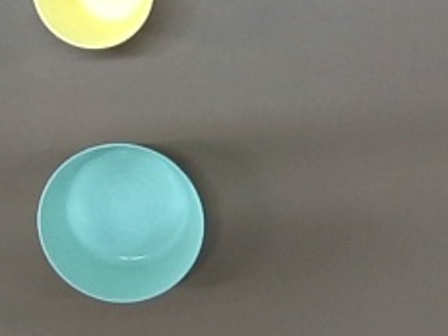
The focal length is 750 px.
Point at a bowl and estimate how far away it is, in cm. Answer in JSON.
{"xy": [119, 206], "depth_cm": 58.5}
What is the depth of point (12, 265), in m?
0.601
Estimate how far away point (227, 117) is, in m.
0.576
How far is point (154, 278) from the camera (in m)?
0.576
